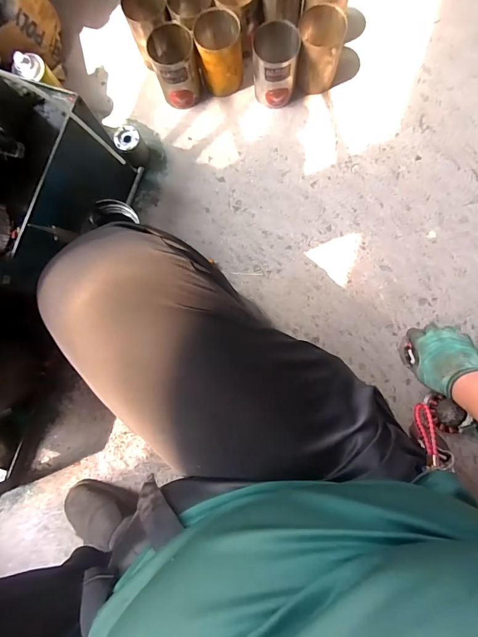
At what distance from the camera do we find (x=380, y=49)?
0.817m

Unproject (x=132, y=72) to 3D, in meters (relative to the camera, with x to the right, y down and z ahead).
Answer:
(-0.245, -0.565, 0.843)

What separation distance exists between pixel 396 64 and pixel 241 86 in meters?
0.347

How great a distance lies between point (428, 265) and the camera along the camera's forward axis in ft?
2.540

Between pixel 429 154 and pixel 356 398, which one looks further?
pixel 429 154

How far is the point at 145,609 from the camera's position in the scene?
257 millimetres

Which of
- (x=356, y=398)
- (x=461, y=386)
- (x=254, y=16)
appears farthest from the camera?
(x=254, y=16)

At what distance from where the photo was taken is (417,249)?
77.7 centimetres

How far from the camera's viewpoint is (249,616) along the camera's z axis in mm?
223

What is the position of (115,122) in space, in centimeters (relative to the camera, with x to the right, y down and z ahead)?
(-27.8, -44.1, 82.8)

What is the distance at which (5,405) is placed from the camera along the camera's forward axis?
0.733 metres

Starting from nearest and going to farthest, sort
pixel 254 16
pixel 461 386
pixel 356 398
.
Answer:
1. pixel 356 398
2. pixel 461 386
3. pixel 254 16

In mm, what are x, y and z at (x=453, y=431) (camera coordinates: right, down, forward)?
(419, 221, 717)

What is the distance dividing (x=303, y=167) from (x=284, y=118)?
4.71 inches

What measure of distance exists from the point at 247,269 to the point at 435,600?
669 mm

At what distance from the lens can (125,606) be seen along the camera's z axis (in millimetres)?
273

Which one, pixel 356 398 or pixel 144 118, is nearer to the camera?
pixel 356 398

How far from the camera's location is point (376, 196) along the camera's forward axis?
791mm

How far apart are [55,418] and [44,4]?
88.8cm

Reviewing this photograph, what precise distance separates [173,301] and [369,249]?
592 mm

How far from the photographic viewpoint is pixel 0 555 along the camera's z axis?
785 millimetres

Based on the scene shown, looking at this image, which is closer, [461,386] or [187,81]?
[461,386]

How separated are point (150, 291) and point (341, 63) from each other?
0.787m
